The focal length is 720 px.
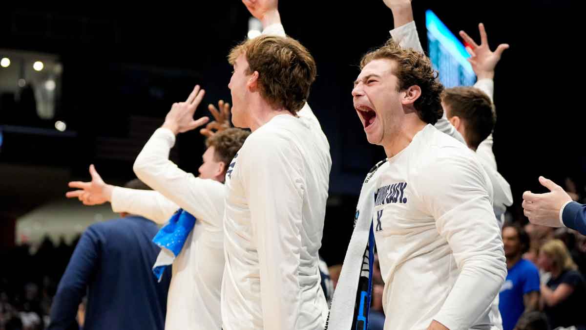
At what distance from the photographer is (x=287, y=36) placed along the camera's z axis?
2.59 metres

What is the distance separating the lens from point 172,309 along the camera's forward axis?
2.90 m

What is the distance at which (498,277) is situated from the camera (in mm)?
1753

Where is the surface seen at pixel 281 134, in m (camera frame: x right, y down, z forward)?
(-0.03, -0.09, 2.18)

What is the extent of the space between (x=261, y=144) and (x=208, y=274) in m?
0.92

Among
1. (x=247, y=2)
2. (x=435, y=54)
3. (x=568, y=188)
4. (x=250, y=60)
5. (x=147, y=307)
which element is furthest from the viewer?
(x=568, y=188)

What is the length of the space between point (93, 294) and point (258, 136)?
74.3 inches

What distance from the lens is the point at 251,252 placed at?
7.19ft

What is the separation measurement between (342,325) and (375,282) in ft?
15.6

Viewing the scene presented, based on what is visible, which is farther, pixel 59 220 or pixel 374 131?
pixel 59 220

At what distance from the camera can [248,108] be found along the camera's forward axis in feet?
7.93

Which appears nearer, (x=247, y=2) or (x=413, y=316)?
(x=413, y=316)

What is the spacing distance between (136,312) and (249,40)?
1.73 meters

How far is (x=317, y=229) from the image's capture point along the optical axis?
227 centimetres

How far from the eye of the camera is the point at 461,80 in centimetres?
594

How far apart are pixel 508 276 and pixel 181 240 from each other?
102 inches

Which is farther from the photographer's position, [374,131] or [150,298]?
[150,298]

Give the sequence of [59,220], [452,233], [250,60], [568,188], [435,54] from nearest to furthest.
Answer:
[452,233] → [250,60] → [435,54] → [568,188] → [59,220]

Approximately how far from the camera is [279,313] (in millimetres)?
1957

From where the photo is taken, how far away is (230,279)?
2.22 metres

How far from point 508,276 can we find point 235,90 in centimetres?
300

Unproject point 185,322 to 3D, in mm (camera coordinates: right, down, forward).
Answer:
(-423, 620, 2834)

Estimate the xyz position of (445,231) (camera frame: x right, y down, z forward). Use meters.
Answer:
(0.38, 0.17, 1.81)
